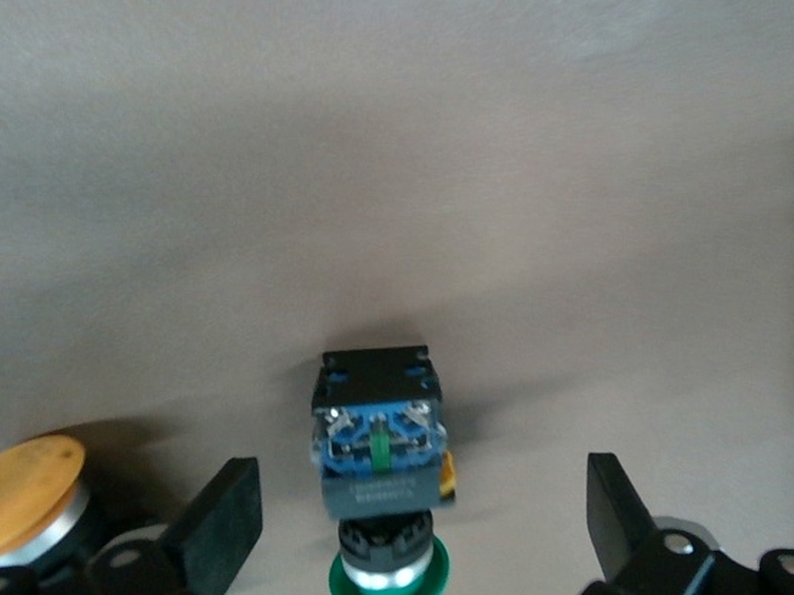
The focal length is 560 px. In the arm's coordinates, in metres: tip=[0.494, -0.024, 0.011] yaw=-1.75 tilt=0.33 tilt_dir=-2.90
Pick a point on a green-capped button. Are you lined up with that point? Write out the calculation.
Green-capped button: pixel (378, 466)
Going straight down, the gripper lands at: (427, 467)
Offset right in the picture ≈ -0.014 m
Offset up in the picture ≈ 0.007 m
Picture right, in the arm's axes = (cos(yaw), sin(yaw)) = (cos(-1.75), sin(-1.75)) = (-0.178, -0.984)
Picture up, in the arm's axes = (-sin(yaw), cos(yaw)) = (0.984, -0.178)
Move = offset right × picture right + offset up × picture up = -0.014 × (-0.178, -0.984) + 0.007 × (0.984, -0.178) = (0.009, 0.013) m
Target = tip + move = (0.494, -0.024) + (0.009, 0.013) = (0.503, -0.011) m
Length of the move = √(0.009² + 0.013²) = 0.016 m
Lined up (within 0.02 m)? 0.016 < 0.02, so yes
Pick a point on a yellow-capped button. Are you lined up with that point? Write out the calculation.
Yellow-capped button: pixel (40, 492)
Going straight down, the gripper lands at: (427, 467)
Offset right in the picture ≈ -0.102 m
Offset up in the picture ≈ 0.010 m (as if seen from straight overhead; perspective puts the point's pixel below the landing spot)
Picture right, in the arm's axes = (cos(yaw), sin(yaw)) = (cos(-1.75), sin(-1.75)) = (-0.178, -0.984)
Picture up, in the arm's axes = (-sin(yaw), cos(yaw)) = (0.984, -0.178)
Move = offset right × picture right + offset up × picture up = -0.102 × (-0.178, -0.984) + 0.010 × (0.984, -0.178) = (0.028, 0.099) m
Target = tip + move = (0.494, -0.024) + (0.028, 0.099) = (0.522, 0.075) m
Length of the move = √(0.028² + 0.099²) = 0.103 m
Lined up (within 0.02 m)? 0.103 ≥ 0.02, so no
